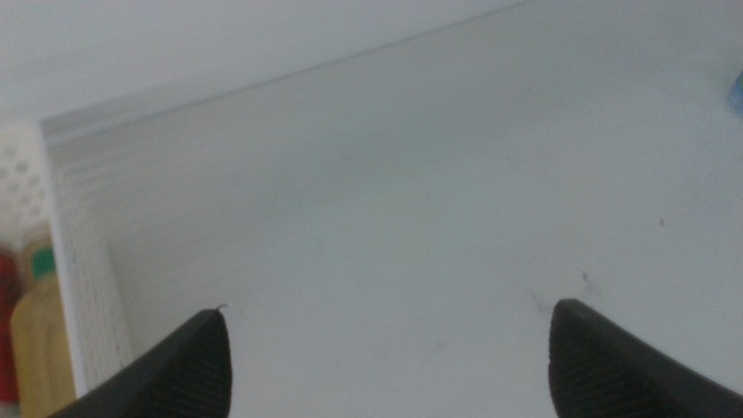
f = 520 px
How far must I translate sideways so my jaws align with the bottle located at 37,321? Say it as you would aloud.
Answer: twenty-four centimetres left
